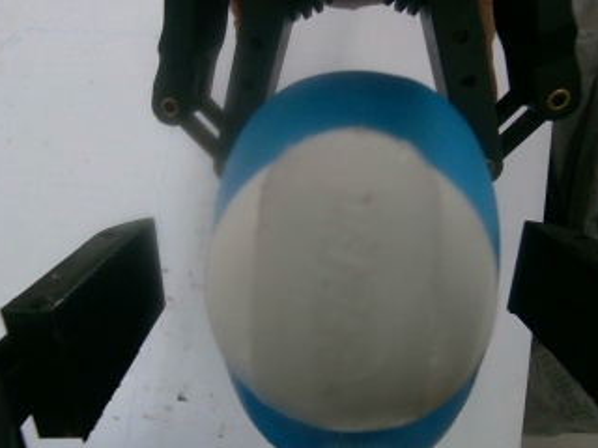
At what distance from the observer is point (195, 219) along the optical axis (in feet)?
1.089

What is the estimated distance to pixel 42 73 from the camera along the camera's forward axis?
0.357m

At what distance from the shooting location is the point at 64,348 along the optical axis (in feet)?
0.236

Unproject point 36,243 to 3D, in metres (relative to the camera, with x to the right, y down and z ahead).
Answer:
(-0.225, 0.017, 0.344)

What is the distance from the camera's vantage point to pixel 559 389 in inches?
15.45

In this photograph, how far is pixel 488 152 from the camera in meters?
0.090

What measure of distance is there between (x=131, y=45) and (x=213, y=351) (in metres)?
0.271

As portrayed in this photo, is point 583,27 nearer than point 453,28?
No

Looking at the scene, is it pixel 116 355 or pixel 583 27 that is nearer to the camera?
pixel 116 355

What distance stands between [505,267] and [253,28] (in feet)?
0.935

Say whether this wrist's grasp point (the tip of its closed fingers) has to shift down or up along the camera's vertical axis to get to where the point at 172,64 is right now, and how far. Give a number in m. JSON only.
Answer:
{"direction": "up", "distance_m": 0.043}

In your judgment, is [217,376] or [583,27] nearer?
[217,376]

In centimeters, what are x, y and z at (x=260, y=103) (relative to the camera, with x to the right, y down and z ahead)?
(-0.9, -2.7, 9.2)

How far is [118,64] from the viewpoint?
0.351 m

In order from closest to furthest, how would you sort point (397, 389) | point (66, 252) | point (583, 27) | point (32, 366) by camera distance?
point (397, 389), point (32, 366), point (66, 252), point (583, 27)

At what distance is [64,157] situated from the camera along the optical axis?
0.349m

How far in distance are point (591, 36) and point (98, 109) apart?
0.511 m

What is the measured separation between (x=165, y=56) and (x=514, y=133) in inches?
3.20

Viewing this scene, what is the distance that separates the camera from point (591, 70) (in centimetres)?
42.6

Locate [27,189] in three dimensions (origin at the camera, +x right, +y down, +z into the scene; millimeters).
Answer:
(-237, -30, 349)

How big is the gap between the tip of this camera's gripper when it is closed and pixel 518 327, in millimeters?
254

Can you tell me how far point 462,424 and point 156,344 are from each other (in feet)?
0.798

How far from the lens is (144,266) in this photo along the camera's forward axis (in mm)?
101

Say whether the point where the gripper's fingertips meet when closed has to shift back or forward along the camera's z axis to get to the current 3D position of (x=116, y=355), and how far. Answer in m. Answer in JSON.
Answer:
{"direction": "back", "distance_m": 0.024}

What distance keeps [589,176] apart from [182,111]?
0.458m

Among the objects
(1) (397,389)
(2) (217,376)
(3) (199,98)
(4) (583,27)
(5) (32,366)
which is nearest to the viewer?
(1) (397,389)

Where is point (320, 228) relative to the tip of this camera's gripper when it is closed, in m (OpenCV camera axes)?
(-0.006, -0.007, -0.071)
